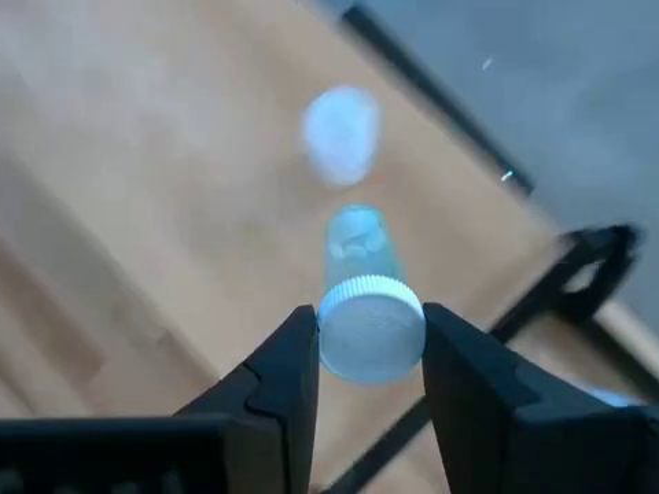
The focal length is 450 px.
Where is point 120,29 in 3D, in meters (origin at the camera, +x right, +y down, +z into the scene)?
(-0.135, -0.140, 0.282)

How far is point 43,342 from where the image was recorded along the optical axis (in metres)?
0.411

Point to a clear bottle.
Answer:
[357,250]

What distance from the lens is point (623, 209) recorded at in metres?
1.220

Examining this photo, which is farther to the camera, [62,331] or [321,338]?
[62,331]

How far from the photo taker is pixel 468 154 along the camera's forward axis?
0.865 ft

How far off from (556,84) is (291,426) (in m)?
1.458

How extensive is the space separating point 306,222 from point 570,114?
1.267 metres

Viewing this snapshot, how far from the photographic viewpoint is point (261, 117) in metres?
0.272

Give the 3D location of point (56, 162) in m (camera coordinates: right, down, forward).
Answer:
(-0.169, -0.052, 0.272)

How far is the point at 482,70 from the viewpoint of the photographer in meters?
1.285

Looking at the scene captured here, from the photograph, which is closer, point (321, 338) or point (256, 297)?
point (321, 338)

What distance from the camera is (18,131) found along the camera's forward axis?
275 millimetres

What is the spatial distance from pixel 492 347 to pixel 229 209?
211mm

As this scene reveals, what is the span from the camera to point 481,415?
0.067 meters

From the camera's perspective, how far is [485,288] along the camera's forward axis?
0.833 ft

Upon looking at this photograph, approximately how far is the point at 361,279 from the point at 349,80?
205mm
